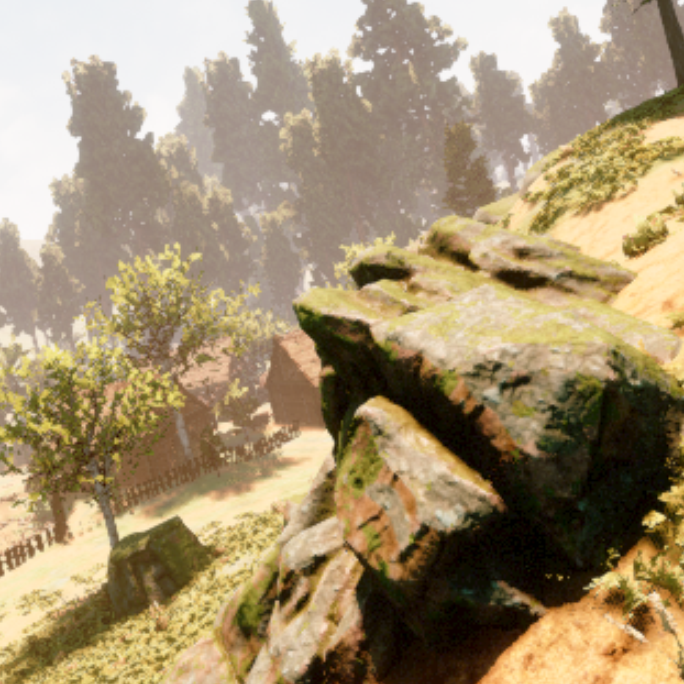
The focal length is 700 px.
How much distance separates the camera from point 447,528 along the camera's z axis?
5022 millimetres

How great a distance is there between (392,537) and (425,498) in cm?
40

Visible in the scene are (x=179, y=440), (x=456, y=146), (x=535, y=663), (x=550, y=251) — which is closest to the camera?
(x=535, y=663)

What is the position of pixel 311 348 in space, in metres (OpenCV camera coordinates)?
(-2.98, 0.26, 63.38)

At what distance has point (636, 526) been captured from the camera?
4.93 meters

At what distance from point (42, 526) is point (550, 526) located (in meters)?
58.9

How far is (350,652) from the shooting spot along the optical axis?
5.95m

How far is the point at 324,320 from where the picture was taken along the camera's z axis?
6.95 m

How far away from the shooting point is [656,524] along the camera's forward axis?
4.84m

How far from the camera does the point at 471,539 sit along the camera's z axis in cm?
504

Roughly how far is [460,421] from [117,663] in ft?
61.0

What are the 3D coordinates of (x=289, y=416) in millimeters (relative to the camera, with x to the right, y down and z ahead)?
(-5087, 6459, 65538)

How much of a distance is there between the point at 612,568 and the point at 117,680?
1774 cm

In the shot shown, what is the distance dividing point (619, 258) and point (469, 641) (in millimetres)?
7207

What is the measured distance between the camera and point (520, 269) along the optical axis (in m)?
8.77

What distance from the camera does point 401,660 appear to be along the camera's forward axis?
5725mm

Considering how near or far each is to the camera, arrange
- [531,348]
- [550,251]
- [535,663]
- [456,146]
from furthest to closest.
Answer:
[456,146] > [550,251] > [531,348] > [535,663]

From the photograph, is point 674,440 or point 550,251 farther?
point 550,251

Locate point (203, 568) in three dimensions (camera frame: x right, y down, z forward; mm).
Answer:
(-5122, 7998, 26327)

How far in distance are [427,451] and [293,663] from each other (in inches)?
95.3

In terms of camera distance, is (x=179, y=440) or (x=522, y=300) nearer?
(x=522, y=300)

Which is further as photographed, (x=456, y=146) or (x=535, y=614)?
(x=456, y=146)

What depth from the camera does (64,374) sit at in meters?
28.7
